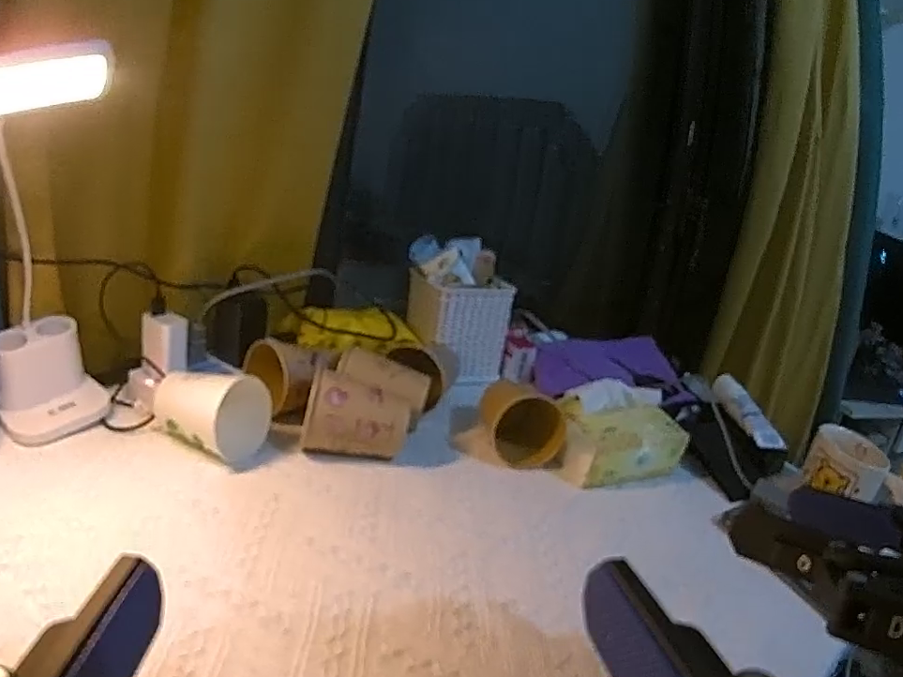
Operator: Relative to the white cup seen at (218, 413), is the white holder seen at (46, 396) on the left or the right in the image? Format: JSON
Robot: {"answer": "left"}
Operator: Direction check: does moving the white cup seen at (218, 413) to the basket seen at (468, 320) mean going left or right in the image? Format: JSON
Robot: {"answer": "right"}
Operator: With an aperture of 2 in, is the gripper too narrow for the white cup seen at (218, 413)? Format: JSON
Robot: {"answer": true}
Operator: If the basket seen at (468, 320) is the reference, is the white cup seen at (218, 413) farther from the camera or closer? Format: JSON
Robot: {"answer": "closer"}
